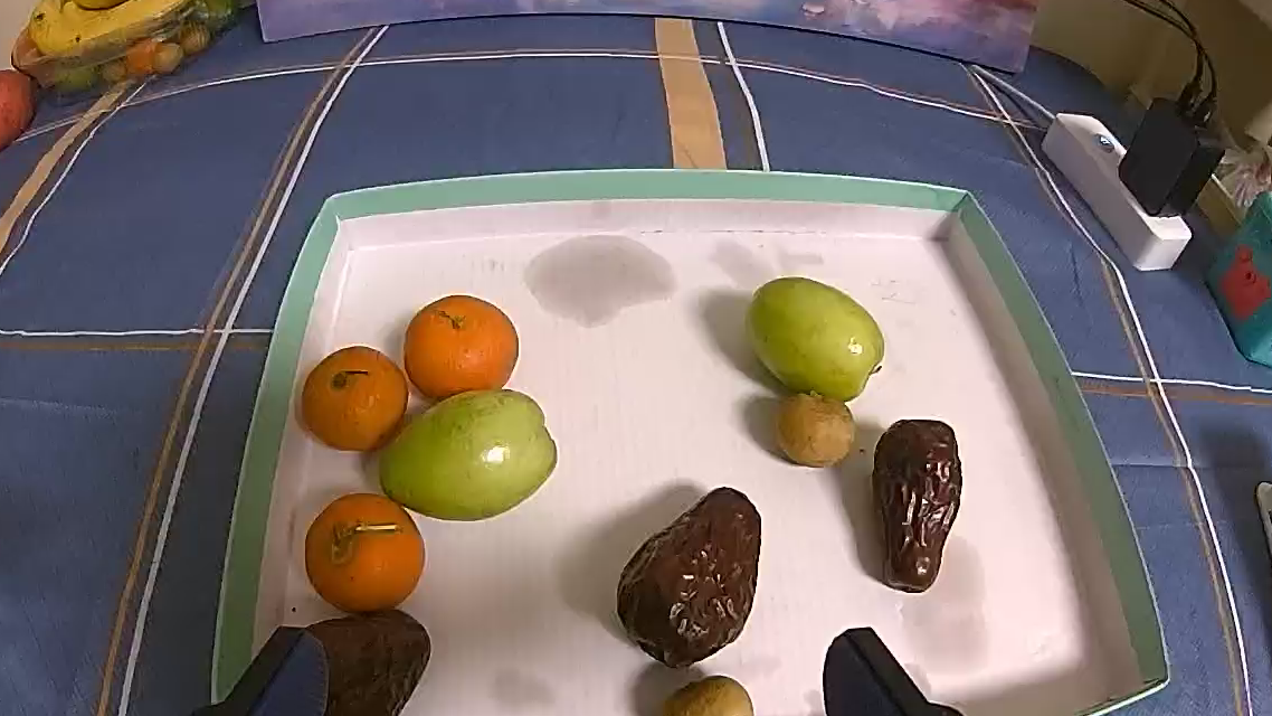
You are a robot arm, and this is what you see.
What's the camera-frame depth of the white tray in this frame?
Approx. 27.0 cm
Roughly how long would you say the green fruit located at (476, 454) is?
Approx. 5.1 cm
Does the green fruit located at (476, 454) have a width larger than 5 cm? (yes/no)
No
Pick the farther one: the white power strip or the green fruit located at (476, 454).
The white power strip
